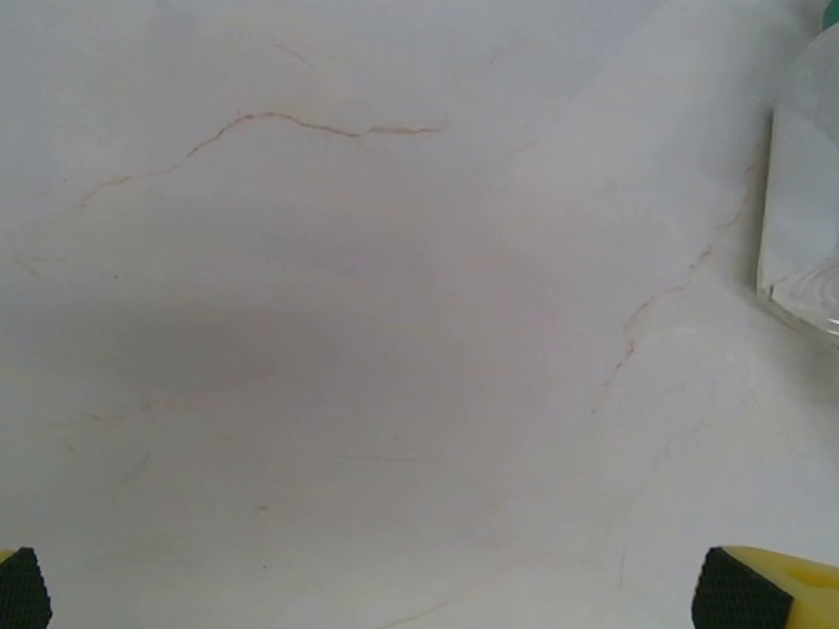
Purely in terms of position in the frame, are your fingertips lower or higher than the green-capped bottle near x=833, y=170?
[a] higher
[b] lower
[b] lower
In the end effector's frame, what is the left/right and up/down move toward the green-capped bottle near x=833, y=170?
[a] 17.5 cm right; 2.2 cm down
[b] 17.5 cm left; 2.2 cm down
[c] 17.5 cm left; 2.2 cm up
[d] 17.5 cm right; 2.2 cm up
[d] 17.5 cm right; 2.2 cm up
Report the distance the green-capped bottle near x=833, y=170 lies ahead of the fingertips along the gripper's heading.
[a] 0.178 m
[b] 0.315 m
[a] 0.178 m
